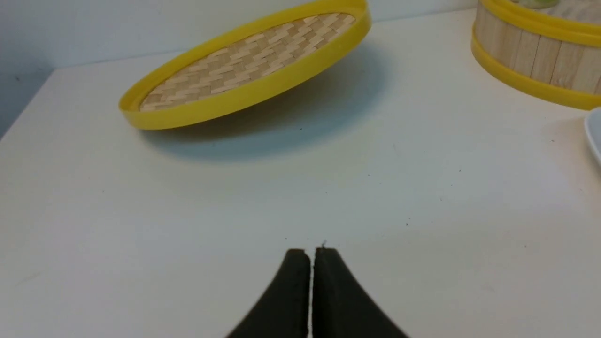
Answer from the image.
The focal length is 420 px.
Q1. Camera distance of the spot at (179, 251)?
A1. 308 millimeters.

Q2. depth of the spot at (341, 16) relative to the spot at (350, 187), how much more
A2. 112 millimeters.

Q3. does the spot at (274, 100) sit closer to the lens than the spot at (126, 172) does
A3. No.

